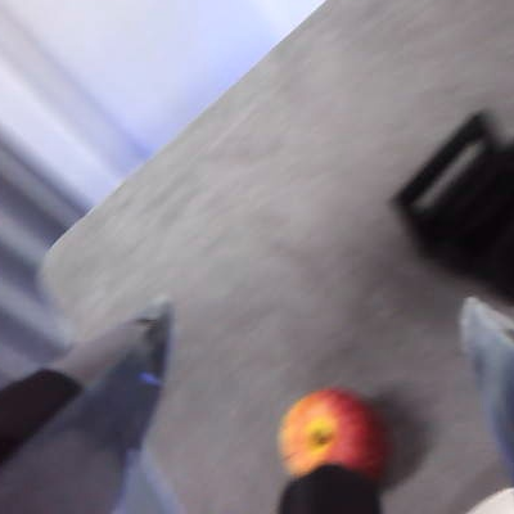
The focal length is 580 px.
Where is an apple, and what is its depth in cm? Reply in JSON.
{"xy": [329, 427], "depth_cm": 39.7}
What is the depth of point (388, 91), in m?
0.697
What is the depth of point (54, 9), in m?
1.135
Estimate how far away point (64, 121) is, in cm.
121.2
